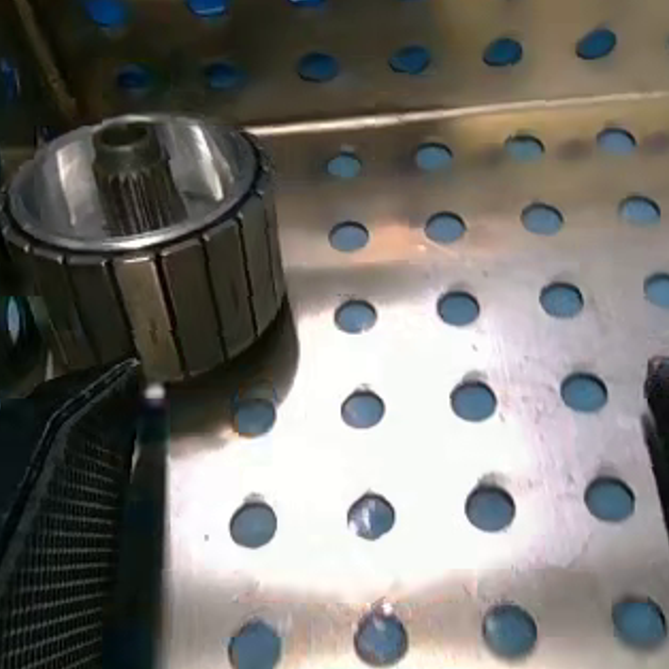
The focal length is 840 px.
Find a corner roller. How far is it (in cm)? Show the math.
Pixel: (145, 243)
Edge pixels: (115, 118), (180, 381)
Apparent size = sqrt((180 - 115)^2 + (381 - 118)^2) = 271 px
Physical size: about 3.3 cm
Depth = focal length * physical size / apparent size = 840 * 3.3 / 271 = 10.2 cm
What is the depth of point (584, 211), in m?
0.129
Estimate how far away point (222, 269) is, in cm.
10.2
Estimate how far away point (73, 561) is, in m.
0.075
